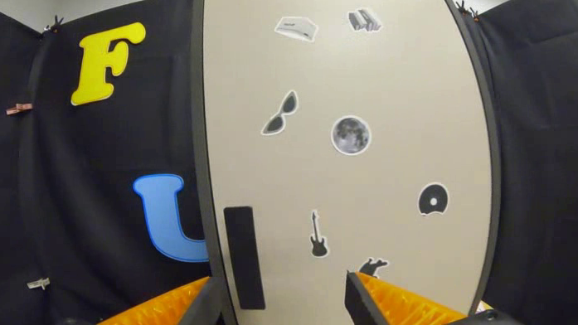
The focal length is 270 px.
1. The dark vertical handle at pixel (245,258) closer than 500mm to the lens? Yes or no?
yes
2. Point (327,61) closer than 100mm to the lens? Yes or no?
no
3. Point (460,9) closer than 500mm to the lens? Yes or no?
no
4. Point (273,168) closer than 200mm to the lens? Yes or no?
no
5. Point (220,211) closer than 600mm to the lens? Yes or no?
yes
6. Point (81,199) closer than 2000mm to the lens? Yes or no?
yes
